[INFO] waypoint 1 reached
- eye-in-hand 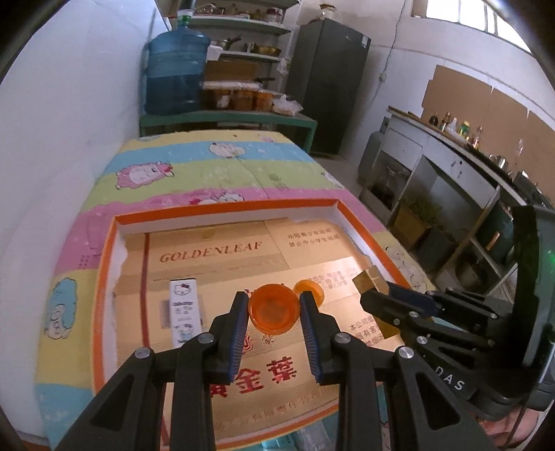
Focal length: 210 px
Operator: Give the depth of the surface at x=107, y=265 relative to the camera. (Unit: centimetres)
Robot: Approx. 15.5 cm
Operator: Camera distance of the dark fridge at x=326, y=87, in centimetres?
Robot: Approx. 154.4 cm
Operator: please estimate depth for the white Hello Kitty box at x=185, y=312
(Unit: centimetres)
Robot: Approx. 15.4 cm
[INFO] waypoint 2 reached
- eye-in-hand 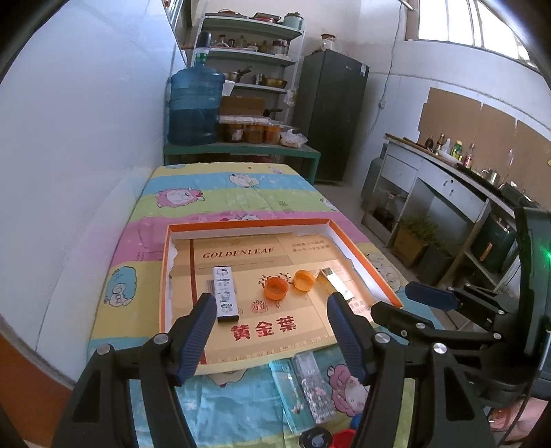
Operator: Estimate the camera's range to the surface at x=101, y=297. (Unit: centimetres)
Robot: Approx. 21.3 cm
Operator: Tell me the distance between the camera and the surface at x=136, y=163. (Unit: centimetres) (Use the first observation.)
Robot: Approx. 35.5 cm
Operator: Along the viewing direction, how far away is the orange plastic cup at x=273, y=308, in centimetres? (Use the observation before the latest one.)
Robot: Approx. 12.4 cm
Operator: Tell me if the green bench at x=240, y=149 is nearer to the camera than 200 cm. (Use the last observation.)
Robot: Yep
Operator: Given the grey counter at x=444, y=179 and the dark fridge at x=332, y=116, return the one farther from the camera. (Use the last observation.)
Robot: The dark fridge
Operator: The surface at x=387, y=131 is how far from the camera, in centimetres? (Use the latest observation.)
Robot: Approx. 173.7 cm
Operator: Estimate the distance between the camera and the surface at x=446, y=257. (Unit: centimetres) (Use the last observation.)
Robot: Approx. 92.9 cm
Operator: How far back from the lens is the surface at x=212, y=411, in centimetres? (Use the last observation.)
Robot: Approx. 14.2 cm
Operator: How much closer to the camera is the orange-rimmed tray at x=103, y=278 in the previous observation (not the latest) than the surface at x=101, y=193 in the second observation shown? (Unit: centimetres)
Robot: 10.3 cm
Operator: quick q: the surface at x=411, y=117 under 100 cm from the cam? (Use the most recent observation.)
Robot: Nope
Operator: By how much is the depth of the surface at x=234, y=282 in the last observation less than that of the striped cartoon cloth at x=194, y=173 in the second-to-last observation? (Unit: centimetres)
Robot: 7.0 cm
